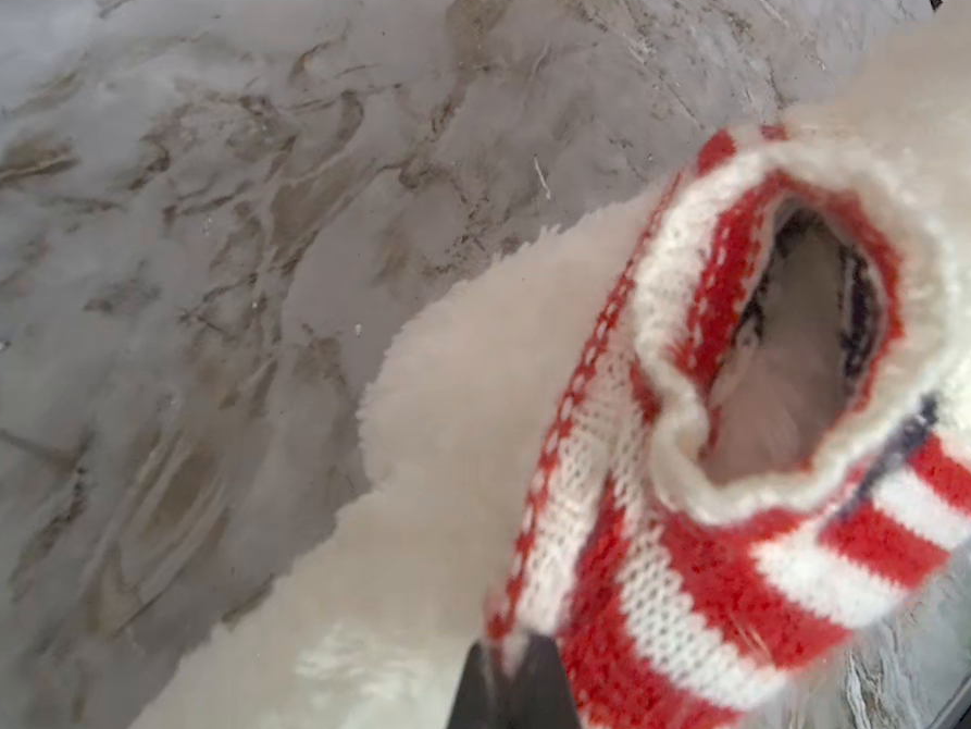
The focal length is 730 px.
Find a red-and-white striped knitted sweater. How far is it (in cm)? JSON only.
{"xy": [699, 587], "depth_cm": 10.5}
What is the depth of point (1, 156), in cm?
20.8
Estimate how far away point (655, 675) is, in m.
0.104
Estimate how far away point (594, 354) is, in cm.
10.6
